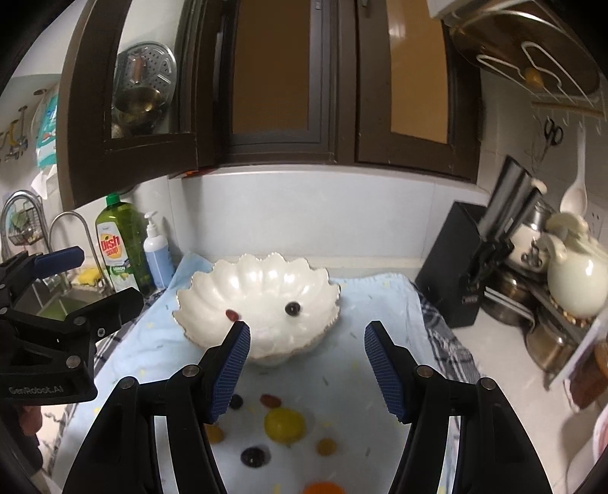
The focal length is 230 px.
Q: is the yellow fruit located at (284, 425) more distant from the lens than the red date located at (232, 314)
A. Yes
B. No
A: B.
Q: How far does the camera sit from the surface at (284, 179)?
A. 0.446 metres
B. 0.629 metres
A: A.
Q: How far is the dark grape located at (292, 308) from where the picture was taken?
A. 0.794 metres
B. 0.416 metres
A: B.
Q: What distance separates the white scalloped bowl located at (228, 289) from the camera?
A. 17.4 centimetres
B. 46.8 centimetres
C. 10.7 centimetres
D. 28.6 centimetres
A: B.
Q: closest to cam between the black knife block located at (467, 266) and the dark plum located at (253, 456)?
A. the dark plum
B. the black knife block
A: A.
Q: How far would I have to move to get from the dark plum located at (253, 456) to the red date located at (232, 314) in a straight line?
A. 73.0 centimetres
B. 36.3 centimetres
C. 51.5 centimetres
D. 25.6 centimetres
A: D.
